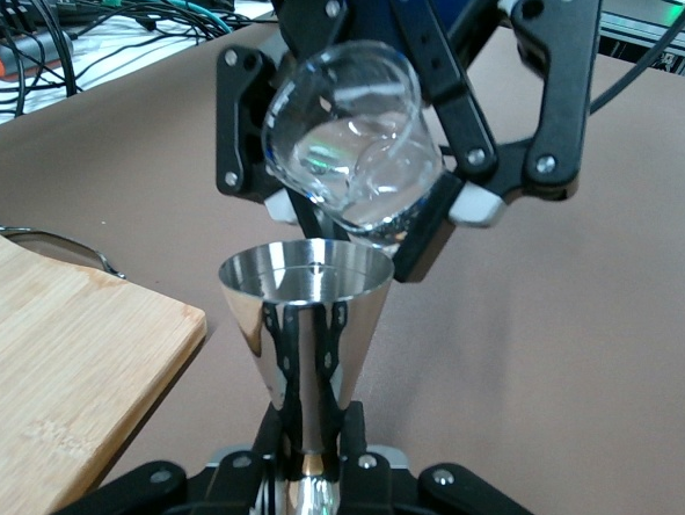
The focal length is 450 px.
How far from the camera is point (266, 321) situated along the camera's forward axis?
0.112 metres

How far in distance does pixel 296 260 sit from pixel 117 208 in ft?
0.852

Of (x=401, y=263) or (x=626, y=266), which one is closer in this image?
(x=401, y=263)

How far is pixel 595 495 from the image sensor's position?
236mm

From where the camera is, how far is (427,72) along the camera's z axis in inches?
6.19

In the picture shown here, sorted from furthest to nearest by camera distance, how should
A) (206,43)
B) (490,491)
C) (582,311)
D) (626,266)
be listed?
(206,43)
(626,266)
(582,311)
(490,491)

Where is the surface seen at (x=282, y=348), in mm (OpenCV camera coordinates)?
(-16, 23, 116)

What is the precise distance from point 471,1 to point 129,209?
0.290 m

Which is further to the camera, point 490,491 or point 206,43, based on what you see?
point 206,43

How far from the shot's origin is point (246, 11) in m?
0.815

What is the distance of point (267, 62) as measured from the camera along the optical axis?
0.185m

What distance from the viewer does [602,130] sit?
0.641 m

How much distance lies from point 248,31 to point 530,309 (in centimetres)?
62.6

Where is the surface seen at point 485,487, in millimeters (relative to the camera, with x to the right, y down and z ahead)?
(34, 55, 106)

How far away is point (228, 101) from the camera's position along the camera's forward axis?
7.35 inches

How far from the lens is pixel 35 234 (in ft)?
1.008

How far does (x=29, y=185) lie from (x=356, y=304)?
13.75 inches
